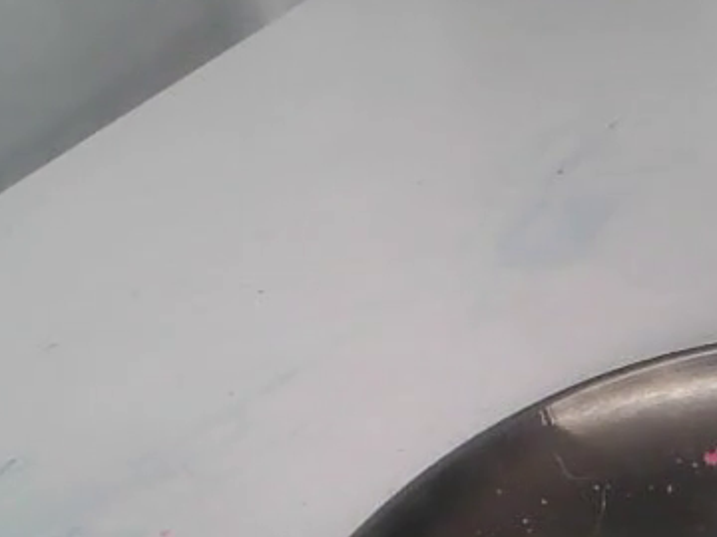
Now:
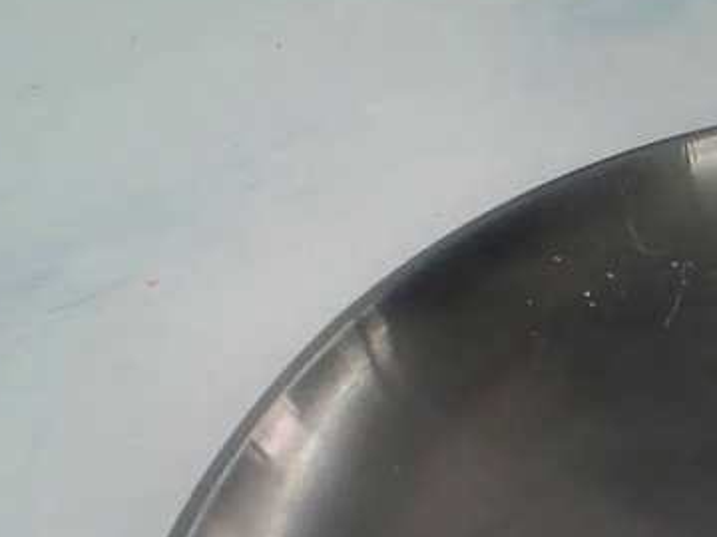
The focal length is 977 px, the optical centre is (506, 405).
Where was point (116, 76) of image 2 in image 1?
[128, 327]
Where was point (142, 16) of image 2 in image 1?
[147, 267]
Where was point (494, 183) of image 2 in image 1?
[450, 413]
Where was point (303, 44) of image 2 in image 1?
[286, 286]
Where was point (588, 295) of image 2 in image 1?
[525, 522]
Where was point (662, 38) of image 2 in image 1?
[586, 265]
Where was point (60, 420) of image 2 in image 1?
out of view
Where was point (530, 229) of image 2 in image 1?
[476, 466]
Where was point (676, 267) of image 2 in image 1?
[597, 490]
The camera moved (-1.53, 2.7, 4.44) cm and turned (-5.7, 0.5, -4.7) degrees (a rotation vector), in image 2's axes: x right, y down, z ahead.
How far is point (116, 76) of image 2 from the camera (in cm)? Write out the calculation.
Same point in image 1: (128, 327)
Lens distortion: small
Without the rotation = (128, 327) rotated by (5.7, -0.5, 4.7) degrees = (124, 196)
Shift in y = 196 − 76 = 120 px
Pixels from centre = 196 − 405 = -209 px
Depth = (focal length × move down − pixels from centre × move ahead) / shift = (977 × 2.7 − (-209) × 4.44) / 120 = (2637.9 − (-927.96)) / 120 = 3565.86 / 120 = 29.7 cm
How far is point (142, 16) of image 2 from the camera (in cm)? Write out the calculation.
Same point in image 1: (147, 267)
Lens distortion: small
Without the rotation = (147, 267) rotated by (5.7, -0.5, 4.7) degrees = (147, 135)
Shift in y = 135 − 16 = 119 px
Pixels from centre = 135 − 405 = -270 px
Depth = (focal length × move down − pixels from centre × move ahead) / shift = (977 × 2.7 − (-270) × 4.44) / 119 = (2637.9 − (-1198.8)) / 119 = 3836.7 / 119 = 32.2 cm
